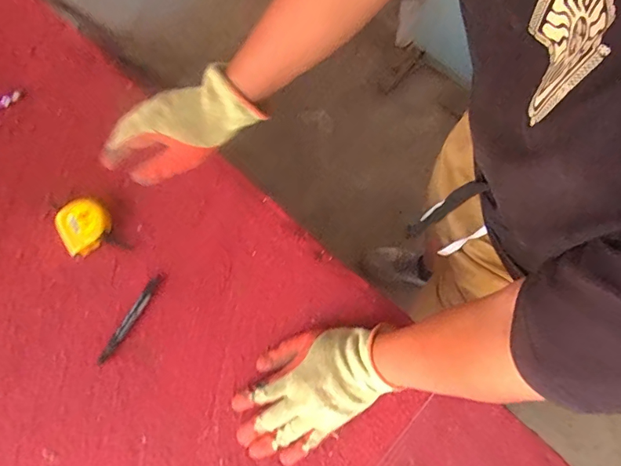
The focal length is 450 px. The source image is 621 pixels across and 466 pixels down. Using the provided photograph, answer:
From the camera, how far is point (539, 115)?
299 millimetres

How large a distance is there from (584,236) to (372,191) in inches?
56.12

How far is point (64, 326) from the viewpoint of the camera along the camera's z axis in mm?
614

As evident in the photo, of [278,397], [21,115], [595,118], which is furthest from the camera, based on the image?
[21,115]

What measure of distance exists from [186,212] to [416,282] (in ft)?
2.815

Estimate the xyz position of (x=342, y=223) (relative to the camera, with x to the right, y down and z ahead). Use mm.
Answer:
(117, -36, 1638)

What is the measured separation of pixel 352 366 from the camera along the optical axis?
0.546 metres

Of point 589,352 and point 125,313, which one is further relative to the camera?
point 125,313

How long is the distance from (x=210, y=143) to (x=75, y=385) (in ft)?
1.203

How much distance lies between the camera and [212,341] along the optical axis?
60.1 cm

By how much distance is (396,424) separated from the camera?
1.885ft

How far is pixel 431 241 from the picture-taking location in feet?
4.507

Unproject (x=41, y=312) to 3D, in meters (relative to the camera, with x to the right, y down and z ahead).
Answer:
(-0.373, 0.111, 0.620)

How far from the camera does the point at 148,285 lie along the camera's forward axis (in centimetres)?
62.4

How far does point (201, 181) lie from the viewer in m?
0.670

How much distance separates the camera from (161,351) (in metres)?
0.600

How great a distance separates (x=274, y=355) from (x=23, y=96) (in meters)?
0.575

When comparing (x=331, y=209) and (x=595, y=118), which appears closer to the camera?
(x=595, y=118)

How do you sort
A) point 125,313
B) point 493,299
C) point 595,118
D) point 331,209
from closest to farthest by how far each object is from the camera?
point 595,118 → point 493,299 → point 125,313 → point 331,209

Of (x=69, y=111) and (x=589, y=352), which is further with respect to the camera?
(x=69, y=111)

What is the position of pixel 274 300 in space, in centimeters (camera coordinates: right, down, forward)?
(-4.9, 9.4, 61.8)

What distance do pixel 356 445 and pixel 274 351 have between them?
0.158 meters

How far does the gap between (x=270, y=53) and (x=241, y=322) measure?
34.5 cm
